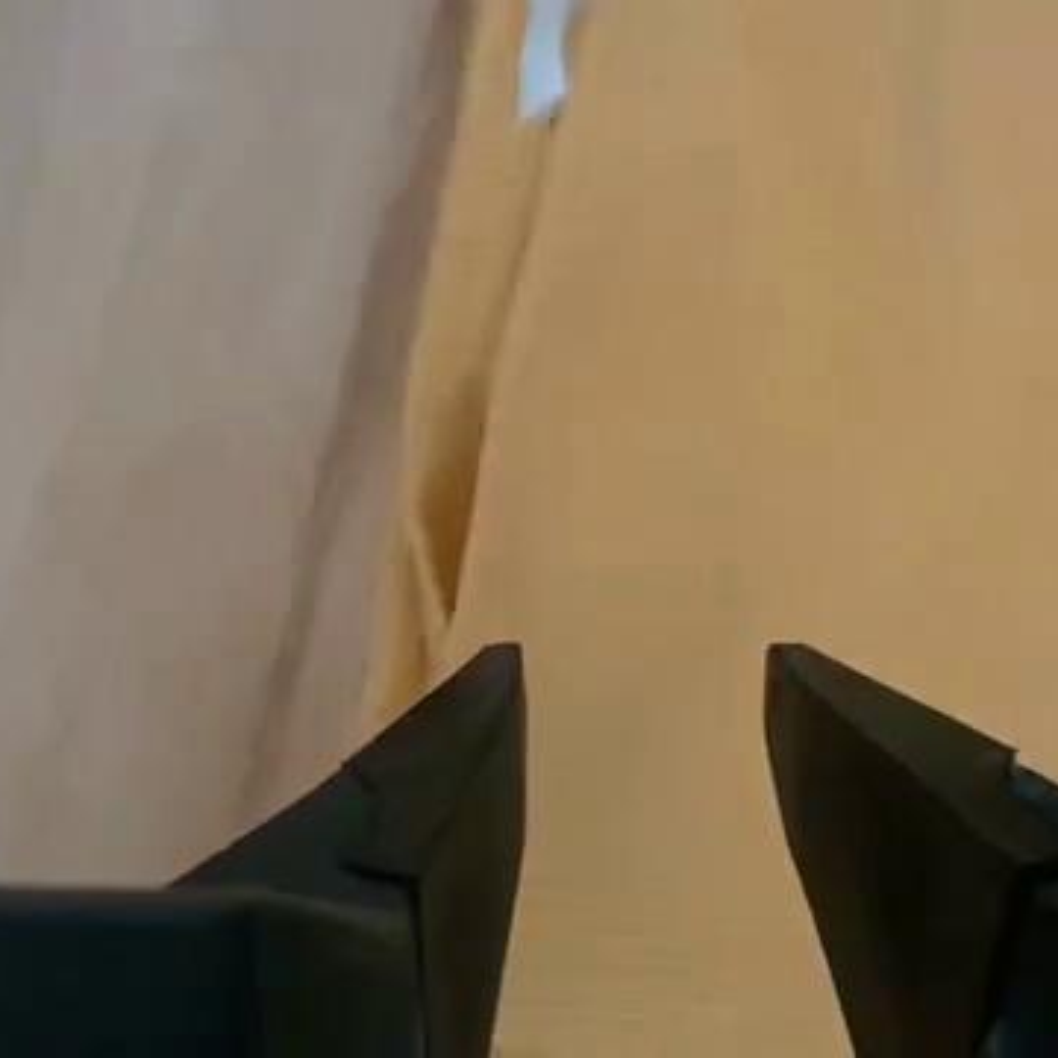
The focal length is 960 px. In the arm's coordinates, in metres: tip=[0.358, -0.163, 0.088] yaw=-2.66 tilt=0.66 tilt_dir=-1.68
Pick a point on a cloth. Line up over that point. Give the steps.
Cloth: at (774, 424)
Where the gripper would land: (430, 709)
Offset right in the image: about 0.083 m
Offset up in the image: about 0.068 m
Image right, in the arm's axes = (cos(yaw), sin(yaw)) = (cos(-2.66), sin(-2.66)) = (-0.886, -0.463)
Image up, in the arm's axes = (-sin(yaw), cos(yaw)) = (0.463, -0.886)
Move = offset right * image right + offset up * image up = 0.083 * (-0.886, -0.463) + 0.068 * (0.463, -0.886) = (-0.042, -0.099) m
Target = tip + move = (0.358, -0.163) + (-0.042, -0.099) = (0.316, -0.262) m
Length of the move = sqrt((-0.042)^2 + (-0.099)^2) = 0.108 m
Lined up before the move (within 0.02 m)? 0.108 >= 0.02, so no
